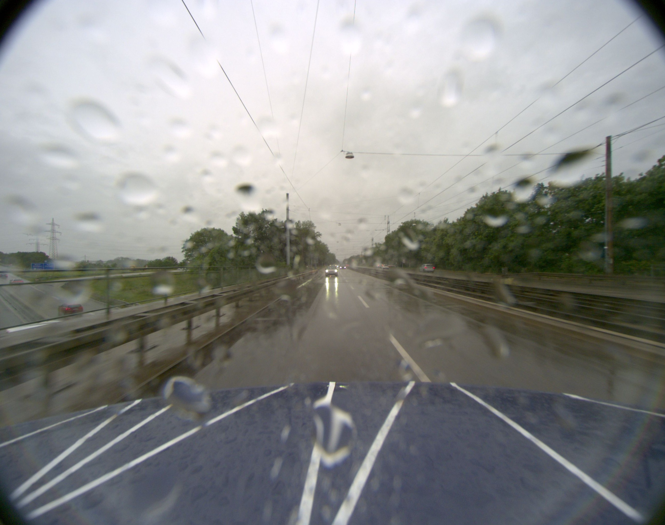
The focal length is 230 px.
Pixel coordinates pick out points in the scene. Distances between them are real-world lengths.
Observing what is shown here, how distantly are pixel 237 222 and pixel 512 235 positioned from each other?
3873cm

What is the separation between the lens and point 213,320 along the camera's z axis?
6.65m

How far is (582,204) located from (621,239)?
4541 millimetres

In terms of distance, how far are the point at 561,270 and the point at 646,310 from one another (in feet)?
73.7

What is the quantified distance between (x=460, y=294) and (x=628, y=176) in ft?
76.6

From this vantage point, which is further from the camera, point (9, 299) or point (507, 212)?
point (507, 212)

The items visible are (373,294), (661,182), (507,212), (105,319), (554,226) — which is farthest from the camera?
(507,212)

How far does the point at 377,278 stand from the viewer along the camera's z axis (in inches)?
910

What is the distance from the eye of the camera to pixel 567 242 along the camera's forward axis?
23710 mm

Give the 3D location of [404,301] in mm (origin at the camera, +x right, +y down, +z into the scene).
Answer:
(2812, 1438, 9260)

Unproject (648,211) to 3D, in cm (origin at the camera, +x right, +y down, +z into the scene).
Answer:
(2705, -465, 2009)

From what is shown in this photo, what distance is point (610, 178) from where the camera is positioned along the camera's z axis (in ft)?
73.5

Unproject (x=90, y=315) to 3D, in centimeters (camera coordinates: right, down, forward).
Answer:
(-665, 138, 637)

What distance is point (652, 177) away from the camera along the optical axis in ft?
64.9

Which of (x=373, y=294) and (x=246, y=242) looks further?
(x=246, y=242)

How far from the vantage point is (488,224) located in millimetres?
36259

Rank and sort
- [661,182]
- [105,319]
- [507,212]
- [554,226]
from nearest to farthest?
[105,319], [661,182], [554,226], [507,212]

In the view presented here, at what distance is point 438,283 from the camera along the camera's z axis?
52.7 ft

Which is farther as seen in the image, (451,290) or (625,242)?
(625,242)

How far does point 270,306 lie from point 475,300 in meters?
7.61

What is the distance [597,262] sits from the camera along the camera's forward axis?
20.6 metres

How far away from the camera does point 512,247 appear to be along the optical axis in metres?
28.3

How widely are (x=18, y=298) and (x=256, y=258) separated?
28.4 m
